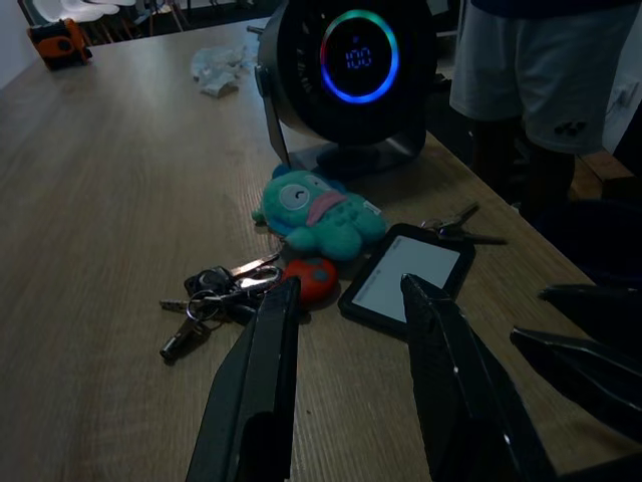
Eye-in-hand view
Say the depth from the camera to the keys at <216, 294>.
I'd say 0.297 m.
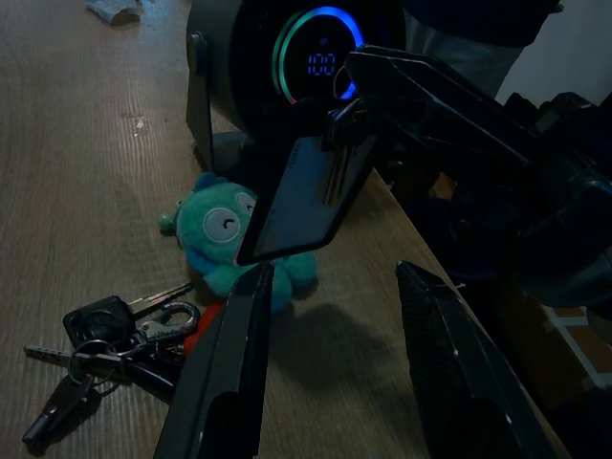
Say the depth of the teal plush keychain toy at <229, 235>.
I'd say 0.252 m.
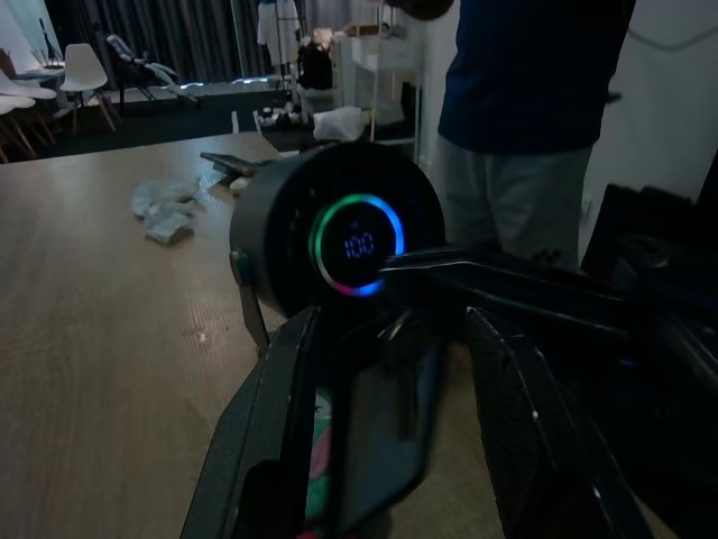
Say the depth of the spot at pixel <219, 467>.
I'd say 0.067 m.
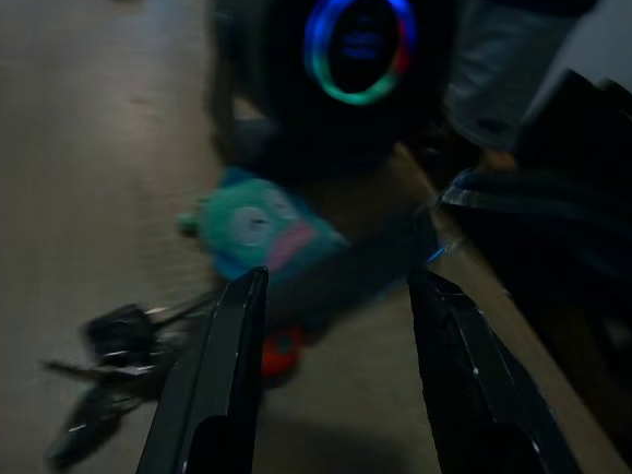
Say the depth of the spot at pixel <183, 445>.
I'd say 0.064 m.
